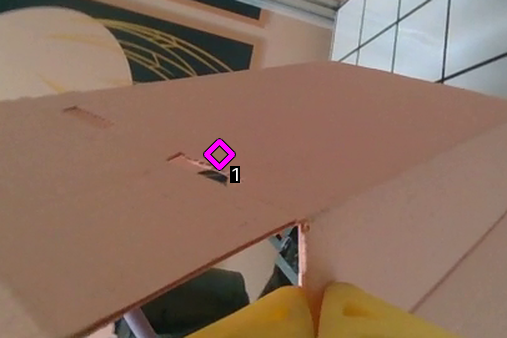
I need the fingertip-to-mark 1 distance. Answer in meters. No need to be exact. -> 0.04
